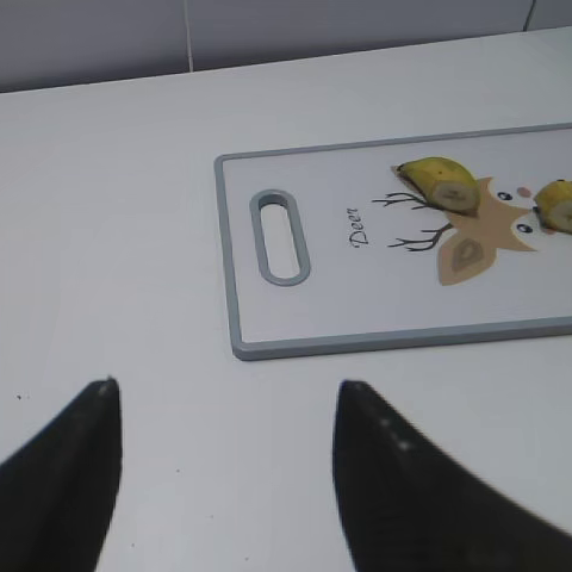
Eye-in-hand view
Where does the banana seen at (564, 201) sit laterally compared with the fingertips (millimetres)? Probably 261 millimetres to the right.
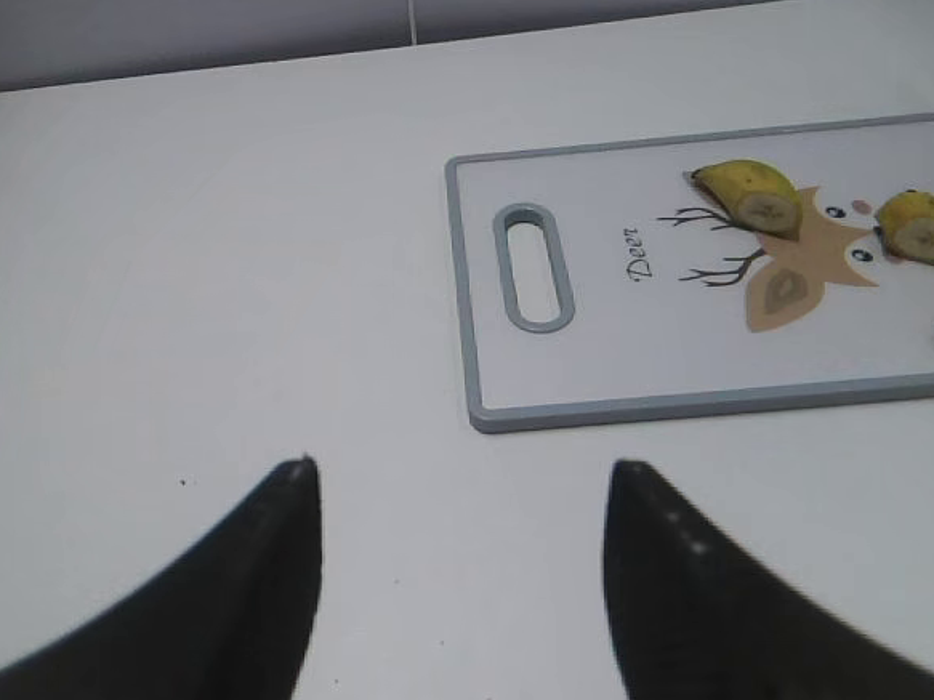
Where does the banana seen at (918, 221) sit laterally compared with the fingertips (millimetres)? Probably 262 millimetres to the right.
